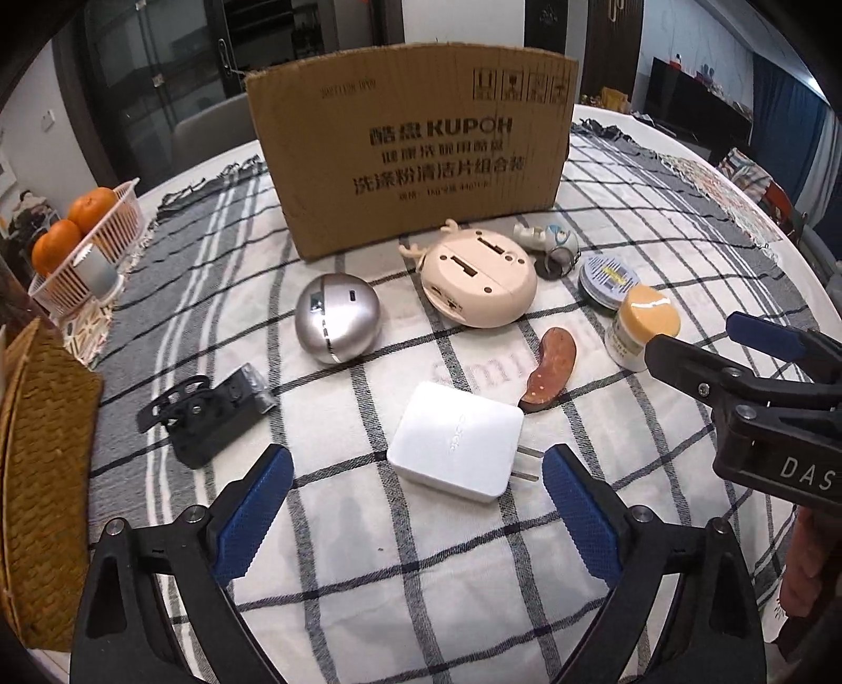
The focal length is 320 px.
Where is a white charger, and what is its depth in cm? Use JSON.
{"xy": [457, 441], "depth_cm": 13.6}
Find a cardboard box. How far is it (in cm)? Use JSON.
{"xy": [411, 147], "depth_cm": 18.1}
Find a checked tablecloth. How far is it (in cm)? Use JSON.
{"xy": [369, 553], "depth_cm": 13.0}
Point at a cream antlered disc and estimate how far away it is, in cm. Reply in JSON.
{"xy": [479, 279], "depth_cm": 17.3}
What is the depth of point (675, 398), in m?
0.160
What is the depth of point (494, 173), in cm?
21.4
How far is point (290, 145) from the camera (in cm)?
15.5
